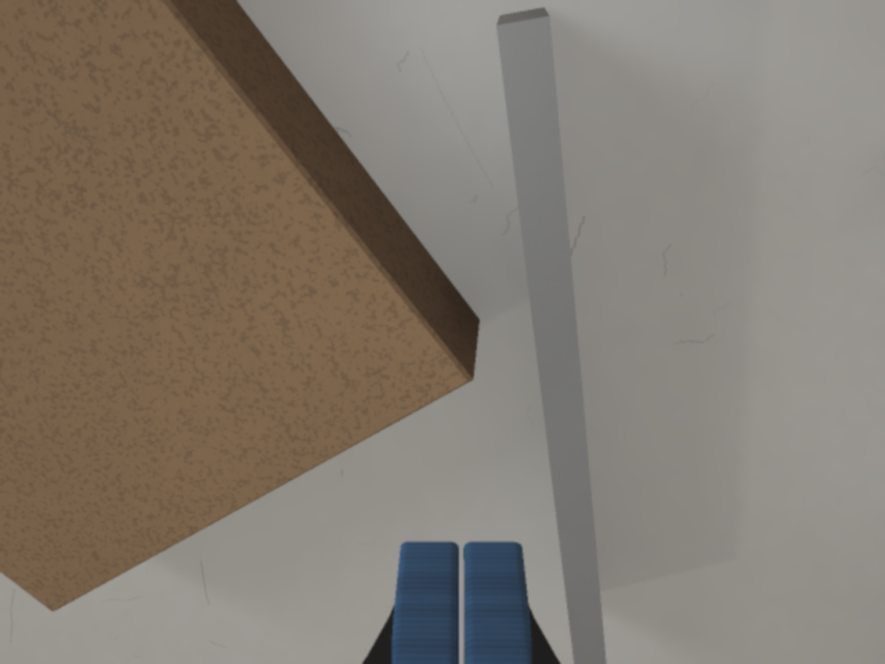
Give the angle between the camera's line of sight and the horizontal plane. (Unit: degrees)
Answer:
61
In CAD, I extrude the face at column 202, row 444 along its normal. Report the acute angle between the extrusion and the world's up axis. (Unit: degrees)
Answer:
0
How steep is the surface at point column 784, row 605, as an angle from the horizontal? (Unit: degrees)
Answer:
0
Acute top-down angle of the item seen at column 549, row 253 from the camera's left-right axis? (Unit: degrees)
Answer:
80
